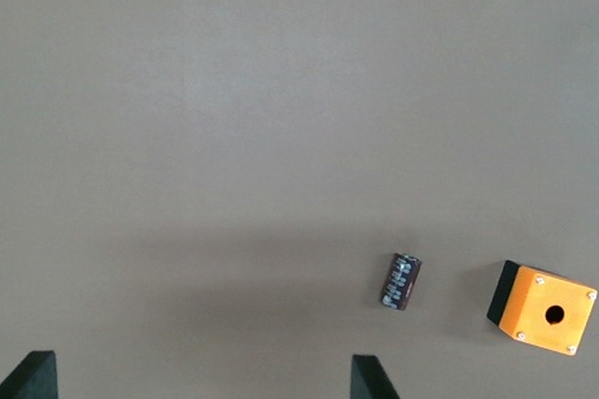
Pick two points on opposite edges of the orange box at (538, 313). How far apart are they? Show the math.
Physical size ~ 8.0 cm
Edges: (528, 342), (552, 274)
Size in pixels = sqrt((552 - 528)**2 + (342 - 274)**2) = 72 px
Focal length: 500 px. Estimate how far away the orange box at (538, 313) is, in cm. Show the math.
Distance from the camera = focal length * physical size / size in pixels = 500 * 8.0 / 72 = 55.6 cm
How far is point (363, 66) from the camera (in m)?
0.580
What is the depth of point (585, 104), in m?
0.578
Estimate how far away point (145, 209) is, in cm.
60.1
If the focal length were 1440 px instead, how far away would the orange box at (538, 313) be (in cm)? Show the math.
Distance from the camera = focal length * physical size / size in pixels = 1440 * 8.0 / 72 = 160.0 cm
